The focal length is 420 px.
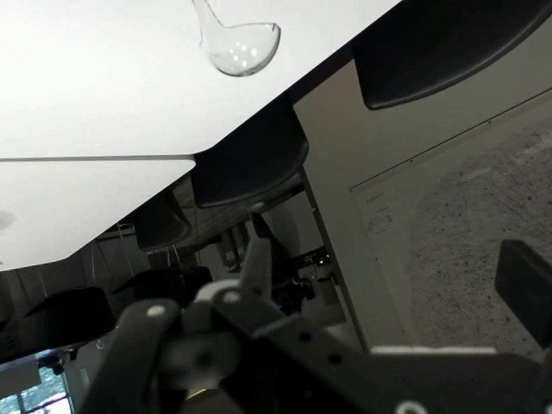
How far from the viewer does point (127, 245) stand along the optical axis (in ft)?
12.34

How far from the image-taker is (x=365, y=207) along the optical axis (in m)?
2.19

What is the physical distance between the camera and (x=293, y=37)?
0.62 meters

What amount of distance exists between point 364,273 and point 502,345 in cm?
73.5

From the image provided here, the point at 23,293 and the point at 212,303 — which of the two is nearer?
the point at 212,303

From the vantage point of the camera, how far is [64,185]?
0.91 meters

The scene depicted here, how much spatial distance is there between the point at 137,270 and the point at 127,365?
152.85 inches

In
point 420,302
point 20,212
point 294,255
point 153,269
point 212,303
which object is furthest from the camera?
point 294,255

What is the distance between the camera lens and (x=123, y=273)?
3.69 meters

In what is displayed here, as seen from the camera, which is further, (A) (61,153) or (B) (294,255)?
(B) (294,255)

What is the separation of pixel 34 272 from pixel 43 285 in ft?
0.38

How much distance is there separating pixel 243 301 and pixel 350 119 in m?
2.16

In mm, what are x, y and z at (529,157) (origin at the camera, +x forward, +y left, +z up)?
(1604, -1001, 196)

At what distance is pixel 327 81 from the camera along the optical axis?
2.25 metres

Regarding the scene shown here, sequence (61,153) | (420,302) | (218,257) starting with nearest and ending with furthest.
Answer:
(61,153)
(420,302)
(218,257)

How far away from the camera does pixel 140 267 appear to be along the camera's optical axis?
12.387ft

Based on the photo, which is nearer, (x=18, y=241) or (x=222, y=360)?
(x=222, y=360)

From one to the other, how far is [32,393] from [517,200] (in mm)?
4916

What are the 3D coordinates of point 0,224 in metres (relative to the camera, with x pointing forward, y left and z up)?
(1.033, 0.641, -0.041)

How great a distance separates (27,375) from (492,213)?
15.351ft

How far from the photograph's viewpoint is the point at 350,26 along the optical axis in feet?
2.11

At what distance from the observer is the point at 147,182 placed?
106.5 centimetres

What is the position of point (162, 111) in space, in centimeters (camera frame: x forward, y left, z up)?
(72.4, 19.0, 16.1)
